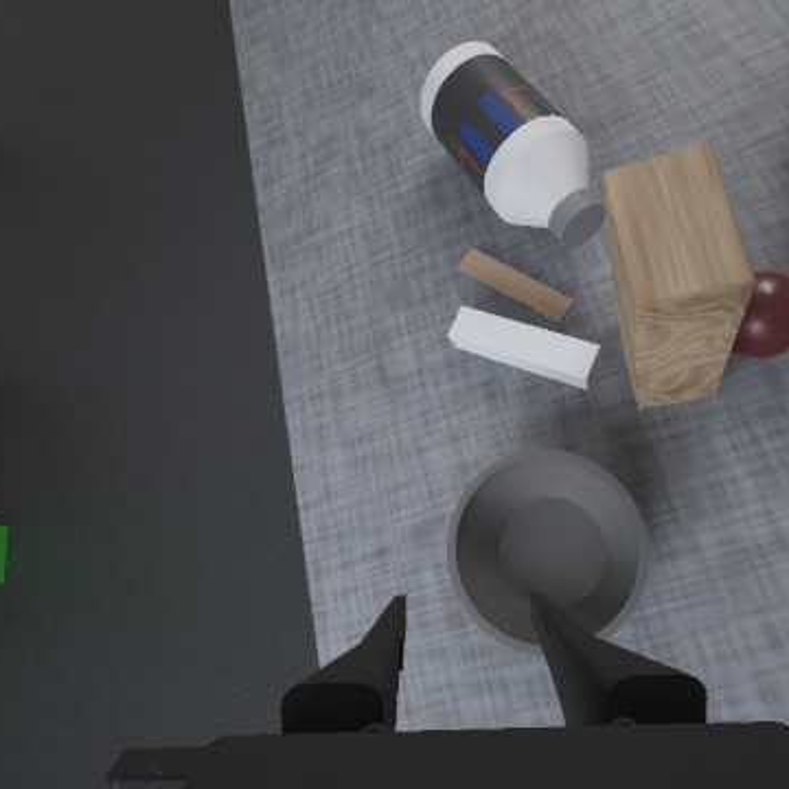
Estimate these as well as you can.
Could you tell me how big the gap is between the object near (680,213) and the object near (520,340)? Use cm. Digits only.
1.3
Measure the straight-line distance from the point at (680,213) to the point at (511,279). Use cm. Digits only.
15.7
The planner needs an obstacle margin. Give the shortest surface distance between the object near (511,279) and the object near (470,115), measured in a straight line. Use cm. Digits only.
2.4
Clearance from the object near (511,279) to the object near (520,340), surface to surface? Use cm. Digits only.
1.3
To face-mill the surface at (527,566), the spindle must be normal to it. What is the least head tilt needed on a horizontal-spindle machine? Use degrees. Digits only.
90
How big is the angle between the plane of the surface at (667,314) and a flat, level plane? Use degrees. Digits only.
90
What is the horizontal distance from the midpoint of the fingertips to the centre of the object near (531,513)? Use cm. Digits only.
2.3
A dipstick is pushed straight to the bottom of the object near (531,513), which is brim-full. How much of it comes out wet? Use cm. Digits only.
3.0
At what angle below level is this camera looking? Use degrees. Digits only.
60
